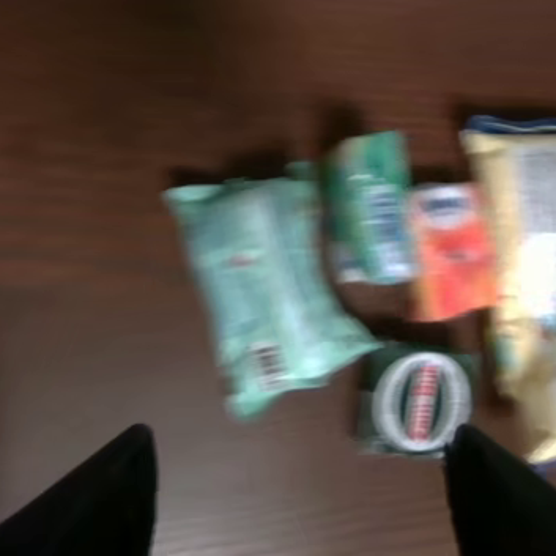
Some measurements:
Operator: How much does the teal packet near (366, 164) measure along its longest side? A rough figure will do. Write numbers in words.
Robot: Seven centimetres
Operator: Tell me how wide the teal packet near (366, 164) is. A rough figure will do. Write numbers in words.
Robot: Four centimetres
